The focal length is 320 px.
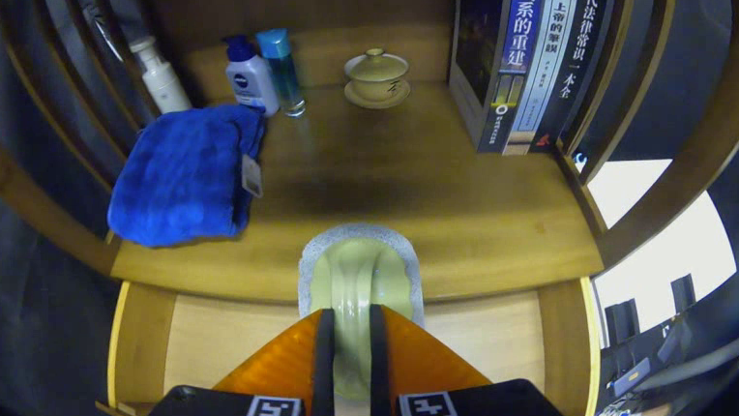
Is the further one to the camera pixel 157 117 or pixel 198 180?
pixel 157 117

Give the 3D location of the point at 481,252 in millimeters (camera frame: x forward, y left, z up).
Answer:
(289, -107, -49)

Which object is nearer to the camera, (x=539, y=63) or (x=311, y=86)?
(x=539, y=63)

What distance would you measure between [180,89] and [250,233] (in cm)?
27.0

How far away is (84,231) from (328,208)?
0.28 meters

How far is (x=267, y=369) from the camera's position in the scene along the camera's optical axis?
8.2 cm

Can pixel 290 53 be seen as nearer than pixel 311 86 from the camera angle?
Yes

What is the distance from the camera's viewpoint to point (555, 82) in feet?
0.86

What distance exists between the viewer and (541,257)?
27.8 cm

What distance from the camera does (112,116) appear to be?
27.9 centimetres

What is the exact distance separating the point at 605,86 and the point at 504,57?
0.367ft

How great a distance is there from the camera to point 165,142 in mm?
320

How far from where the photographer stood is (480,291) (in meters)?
0.27

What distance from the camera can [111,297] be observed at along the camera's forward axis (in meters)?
0.30

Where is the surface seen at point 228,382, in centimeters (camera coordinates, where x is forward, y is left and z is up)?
(7.0, 3.8, -5.8)

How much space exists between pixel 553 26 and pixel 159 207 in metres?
0.44

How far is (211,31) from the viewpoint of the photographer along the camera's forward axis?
14.26 inches

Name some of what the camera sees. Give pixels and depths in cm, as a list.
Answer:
- folded blue towel (188, 175): 29.2 cm
- white pump bottle (161, 76): 32.4 cm
- wooden countertop (439, 204): 32.6 cm
- lidded tea bowl (377, 76): 36.9 cm
- drawer (497, 344): 34.4 cm
